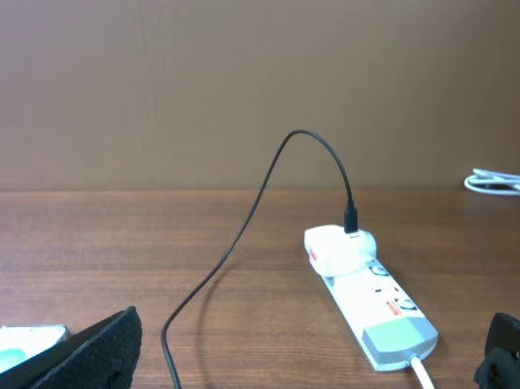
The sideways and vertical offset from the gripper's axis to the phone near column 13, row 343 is 26.4cm to the left and 17.4cm down.
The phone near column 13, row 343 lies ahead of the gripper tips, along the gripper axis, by 15.7cm.
